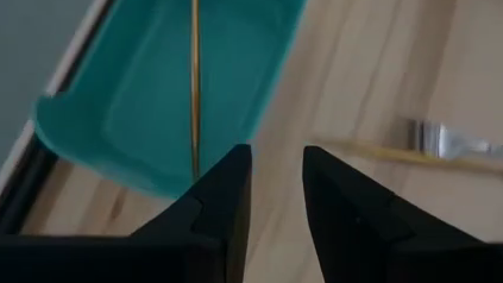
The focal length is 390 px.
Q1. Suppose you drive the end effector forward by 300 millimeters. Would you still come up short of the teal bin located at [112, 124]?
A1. nope

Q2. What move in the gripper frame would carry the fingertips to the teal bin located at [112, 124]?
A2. left 124 millimeters, down 73 millimeters and forward 197 millimeters

